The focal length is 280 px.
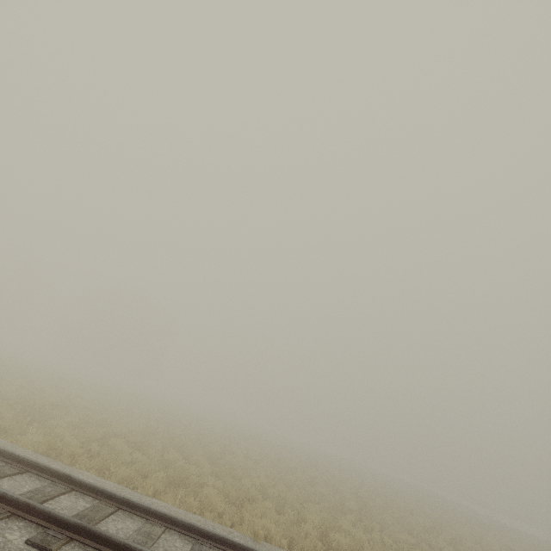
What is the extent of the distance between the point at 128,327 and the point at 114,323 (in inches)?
102

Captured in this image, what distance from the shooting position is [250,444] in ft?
81.8

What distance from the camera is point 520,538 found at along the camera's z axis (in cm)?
2308

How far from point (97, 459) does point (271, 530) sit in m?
5.82

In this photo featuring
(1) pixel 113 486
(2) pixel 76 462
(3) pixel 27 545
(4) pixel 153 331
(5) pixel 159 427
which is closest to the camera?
(3) pixel 27 545

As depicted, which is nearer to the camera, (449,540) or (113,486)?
(113,486)

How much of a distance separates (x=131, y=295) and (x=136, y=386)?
60.5 feet

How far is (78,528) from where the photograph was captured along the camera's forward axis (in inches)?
171

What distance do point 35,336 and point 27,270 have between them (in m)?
21.7

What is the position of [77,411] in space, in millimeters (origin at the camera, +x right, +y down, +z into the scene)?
(-11199, 7652, 15547)

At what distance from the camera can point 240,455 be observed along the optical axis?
18.1 meters

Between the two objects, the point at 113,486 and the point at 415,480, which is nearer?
the point at 113,486

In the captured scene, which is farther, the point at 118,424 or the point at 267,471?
the point at 267,471

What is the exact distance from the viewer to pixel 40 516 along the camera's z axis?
442 cm

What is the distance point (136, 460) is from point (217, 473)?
3518 millimetres

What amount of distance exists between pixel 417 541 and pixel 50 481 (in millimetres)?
14422

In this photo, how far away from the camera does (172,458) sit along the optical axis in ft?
39.2

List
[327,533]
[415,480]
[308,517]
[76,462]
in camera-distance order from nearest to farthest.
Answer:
1. [76,462]
2. [327,533]
3. [308,517]
4. [415,480]

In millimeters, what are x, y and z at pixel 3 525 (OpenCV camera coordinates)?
(-4095, 3759, 4141)
